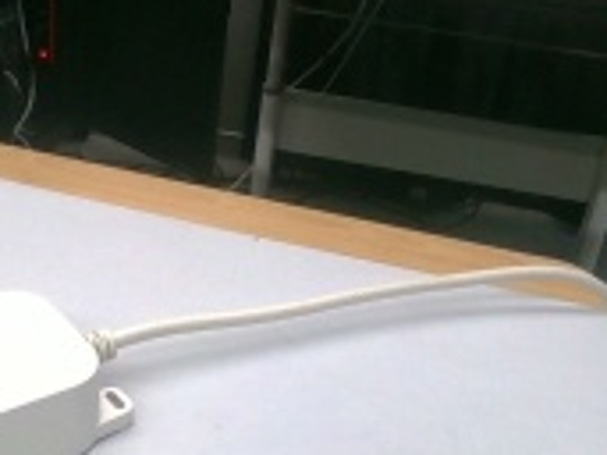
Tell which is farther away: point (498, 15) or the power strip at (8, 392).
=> Point (498, 15) is more distant.
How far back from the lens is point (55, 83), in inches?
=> Roughly 79.7 inches.
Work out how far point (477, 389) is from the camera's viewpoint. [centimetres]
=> The camera is 34.3 centimetres from point (477, 389).
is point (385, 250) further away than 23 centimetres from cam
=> Yes
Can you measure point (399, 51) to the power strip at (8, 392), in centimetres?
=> About 185.3 centimetres apart.
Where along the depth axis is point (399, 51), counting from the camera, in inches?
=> It's roughly 78.5 inches from the lens.
